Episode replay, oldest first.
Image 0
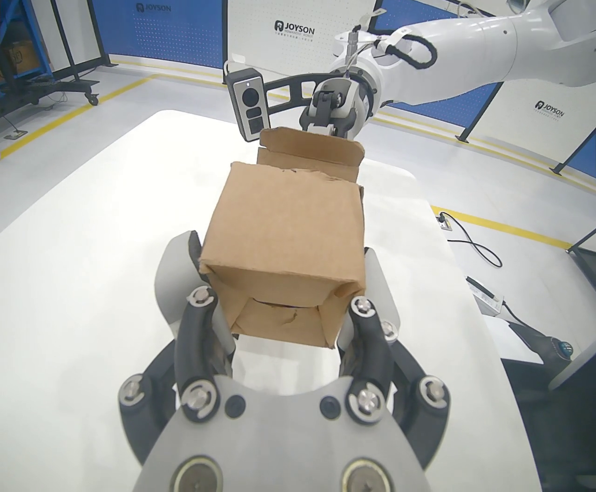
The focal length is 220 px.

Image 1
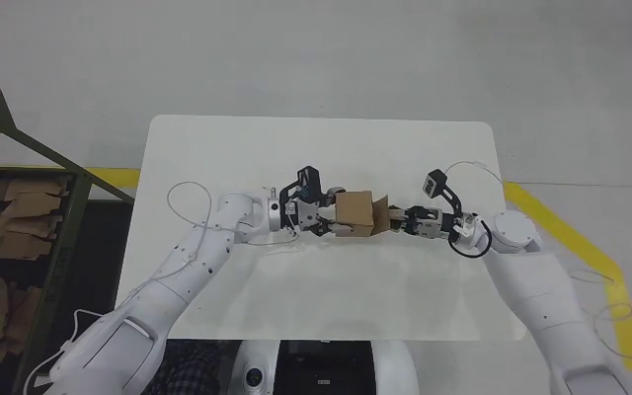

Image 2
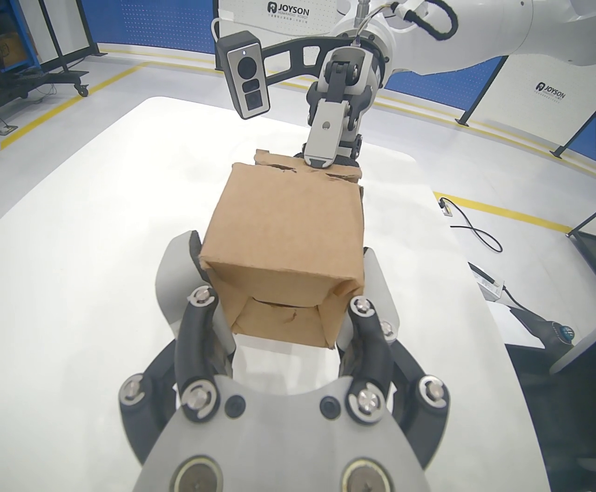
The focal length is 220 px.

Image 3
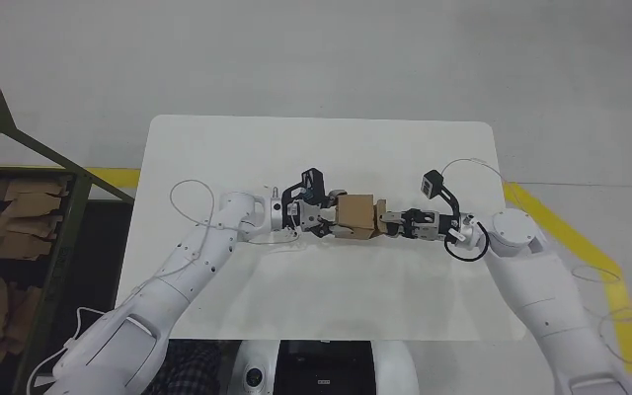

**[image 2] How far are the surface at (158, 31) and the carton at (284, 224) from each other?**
3.46 m.

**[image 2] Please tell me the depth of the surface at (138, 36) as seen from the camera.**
2.27 m.

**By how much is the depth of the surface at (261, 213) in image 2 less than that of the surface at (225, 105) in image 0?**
2.05 m.

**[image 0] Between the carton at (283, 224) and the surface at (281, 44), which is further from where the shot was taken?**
The surface at (281, 44).

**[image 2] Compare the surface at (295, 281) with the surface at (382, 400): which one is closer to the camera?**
The surface at (382, 400).

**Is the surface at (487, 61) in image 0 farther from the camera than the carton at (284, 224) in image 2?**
Yes.

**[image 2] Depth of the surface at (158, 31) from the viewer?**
2.22 m.

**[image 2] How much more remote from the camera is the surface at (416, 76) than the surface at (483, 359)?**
2.13 m.

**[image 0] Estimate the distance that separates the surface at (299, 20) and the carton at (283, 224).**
3.00 m.

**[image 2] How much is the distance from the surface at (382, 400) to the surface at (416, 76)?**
3.36 m.

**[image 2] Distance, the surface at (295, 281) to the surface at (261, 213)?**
0.04 m.

